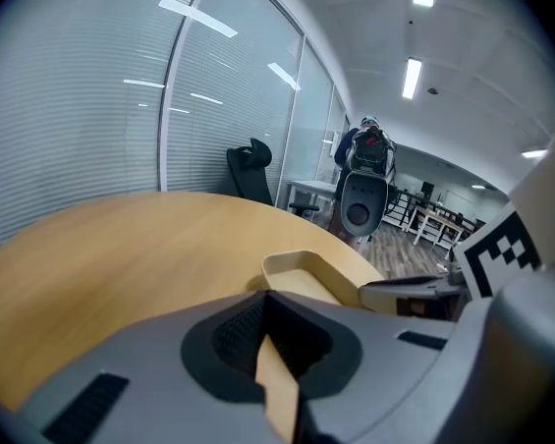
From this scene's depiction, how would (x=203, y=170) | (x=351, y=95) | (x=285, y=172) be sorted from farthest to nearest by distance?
(x=351, y=95)
(x=285, y=172)
(x=203, y=170)

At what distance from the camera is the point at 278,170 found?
1.384m

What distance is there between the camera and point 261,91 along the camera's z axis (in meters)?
0.861

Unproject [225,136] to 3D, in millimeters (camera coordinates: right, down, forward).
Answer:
(-310, -529, 799)

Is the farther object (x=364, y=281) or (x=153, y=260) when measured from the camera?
(x=364, y=281)

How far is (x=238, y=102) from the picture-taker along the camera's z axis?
0.764 m

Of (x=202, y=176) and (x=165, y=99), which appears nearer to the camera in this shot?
(x=165, y=99)

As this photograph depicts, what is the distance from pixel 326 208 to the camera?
3.082m

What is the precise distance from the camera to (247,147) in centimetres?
82.5

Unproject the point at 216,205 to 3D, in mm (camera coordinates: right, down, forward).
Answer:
(-215, -58, 496)

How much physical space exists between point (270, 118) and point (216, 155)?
1.898 ft

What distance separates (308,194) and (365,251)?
3.775ft

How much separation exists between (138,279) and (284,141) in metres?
1.437

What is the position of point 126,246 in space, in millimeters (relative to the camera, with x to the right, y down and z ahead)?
(-293, 47, 205)

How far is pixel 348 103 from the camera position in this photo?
2507 mm

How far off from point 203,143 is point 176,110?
22.9 cm

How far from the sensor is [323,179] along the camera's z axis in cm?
260.2

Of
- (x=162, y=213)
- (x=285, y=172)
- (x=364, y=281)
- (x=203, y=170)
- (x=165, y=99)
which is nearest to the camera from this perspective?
(x=364, y=281)

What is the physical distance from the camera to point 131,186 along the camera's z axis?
47.6cm

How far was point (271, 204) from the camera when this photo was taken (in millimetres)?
1144

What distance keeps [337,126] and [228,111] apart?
2.401 m

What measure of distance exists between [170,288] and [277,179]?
1.361m

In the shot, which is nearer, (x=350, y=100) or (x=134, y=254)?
(x=134, y=254)
